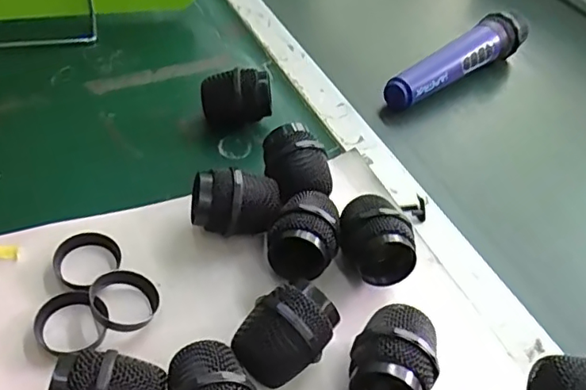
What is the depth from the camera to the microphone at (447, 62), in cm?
56.3
